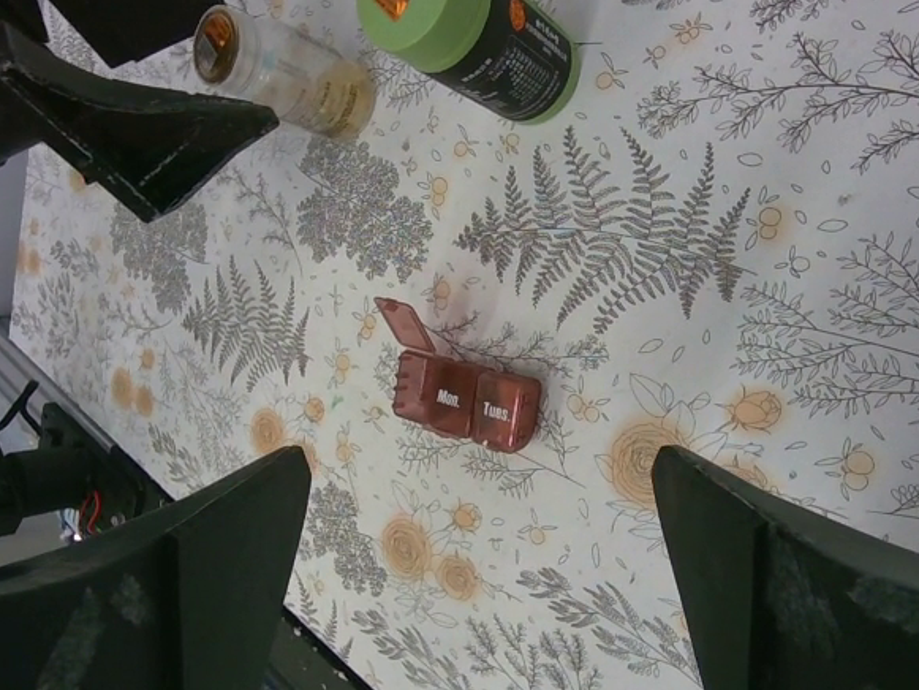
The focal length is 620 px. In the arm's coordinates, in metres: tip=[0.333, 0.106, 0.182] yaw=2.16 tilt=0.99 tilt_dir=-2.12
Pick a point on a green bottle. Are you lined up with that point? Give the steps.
Green bottle: at (497, 51)
Going straight down, the gripper lands at: (678, 418)
Error right in the image ~ -0.052 m
Error up in the image ~ 0.156 m
Image right, in the arm's axes = (cos(yaw), sin(yaw)) = (cos(2.16), sin(2.16)) = (-0.556, 0.831)
Image up, in the arm's axes = (-sin(yaw), cos(yaw)) = (-0.831, -0.556)
Move = error right * image right + error up * image up = -0.052 * (-0.556, 0.831) + 0.156 * (-0.831, -0.556) = (-0.101, -0.130) m
Goal = tip + move = (0.333, 0.106) + (-0.101, -0.130) = (0.232, -0.024) m
Length of the move = sqrt((-0.101)**2 + (-0.130)**2) = 0.165 m
Lined up (within 0.02 m)? 0.165 >= 0.02, so no
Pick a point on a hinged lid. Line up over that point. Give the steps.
Hinged lid: at (405, 325)
Going straight down, the gripper lands at: (678, 418)
Error right in the image ~ -0.132 m
Error up in the image ~ 0.049 m
Image right, in the arm's axes = (cos(yaw), sin(yaw)) = (cos(2.16), sin(2.16)) = (-0.556, 0.831)
Image up, in the arm's axes = (-sin(yaw), cos(yaw)) = (-0.831, -0.556)
Move = error right * image right + error up * image up = -0.132 * (-0.556, 0.831) + 0.049 * (-0.831, -0.556) = (0.033, -0.137) m
Goal = tip + move = (0.333, 0.106) + (0.033, -0.137) = (0.366, -0.031) m
Length of the move = sqrt(0.033**2 + (-0.137)**2) = 0.141 m
Already lined up (within 0.02 m)? 0.141 >= 0.02, so no
